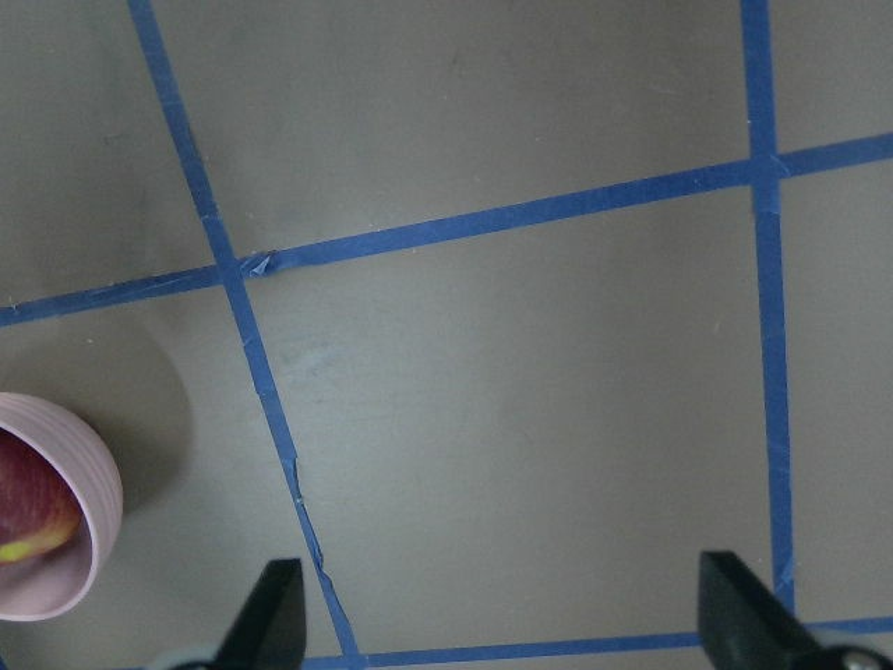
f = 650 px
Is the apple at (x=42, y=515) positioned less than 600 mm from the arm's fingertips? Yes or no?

yes

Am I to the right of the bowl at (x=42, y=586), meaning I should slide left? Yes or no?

yes

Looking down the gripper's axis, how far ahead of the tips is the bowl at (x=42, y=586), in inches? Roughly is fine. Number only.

6

